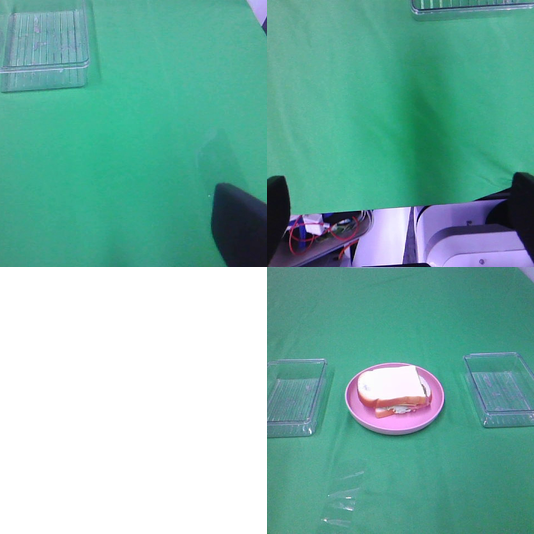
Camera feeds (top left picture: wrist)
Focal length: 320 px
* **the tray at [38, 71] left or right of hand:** Left
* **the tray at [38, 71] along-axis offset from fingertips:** 30.7 centimetres
